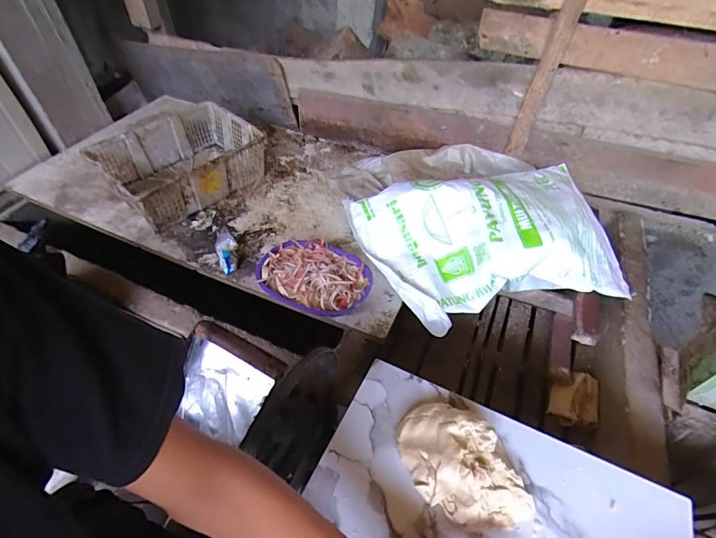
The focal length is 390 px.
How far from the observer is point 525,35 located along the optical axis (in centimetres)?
118.2

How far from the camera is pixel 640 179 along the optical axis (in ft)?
4.353

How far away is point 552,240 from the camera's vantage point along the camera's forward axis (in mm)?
917

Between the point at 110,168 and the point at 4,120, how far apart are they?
0.343m

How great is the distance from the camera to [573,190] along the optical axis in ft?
3.515

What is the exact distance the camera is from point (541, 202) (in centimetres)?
104.6

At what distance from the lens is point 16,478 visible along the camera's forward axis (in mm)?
222

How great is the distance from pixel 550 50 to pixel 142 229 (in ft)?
4.327

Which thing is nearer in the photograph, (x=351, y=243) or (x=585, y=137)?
(x=351, y=243)

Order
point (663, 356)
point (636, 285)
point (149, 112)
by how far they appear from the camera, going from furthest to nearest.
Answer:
point (149, 112), point (636, 285), point (663, 356)

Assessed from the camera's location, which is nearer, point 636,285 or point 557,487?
point 557,487

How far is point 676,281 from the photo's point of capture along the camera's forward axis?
143.7cm

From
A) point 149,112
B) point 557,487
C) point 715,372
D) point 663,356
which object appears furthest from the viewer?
point 149,112

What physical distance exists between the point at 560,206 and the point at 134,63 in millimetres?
1727

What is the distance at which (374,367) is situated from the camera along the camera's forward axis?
67.9 centimetres

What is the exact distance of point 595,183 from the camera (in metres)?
1.377

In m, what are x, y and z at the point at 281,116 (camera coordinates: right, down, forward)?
(-0.300, -0.598, 1.537)

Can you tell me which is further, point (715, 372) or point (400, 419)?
point (715, 372)

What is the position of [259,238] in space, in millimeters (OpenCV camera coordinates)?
(-291, -91, 1156)

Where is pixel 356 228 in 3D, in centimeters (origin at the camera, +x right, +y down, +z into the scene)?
(-0.5, -11.0, 106.3)

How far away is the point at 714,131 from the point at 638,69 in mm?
302

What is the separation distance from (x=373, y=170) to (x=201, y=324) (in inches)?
33.28

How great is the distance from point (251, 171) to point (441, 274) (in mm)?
720
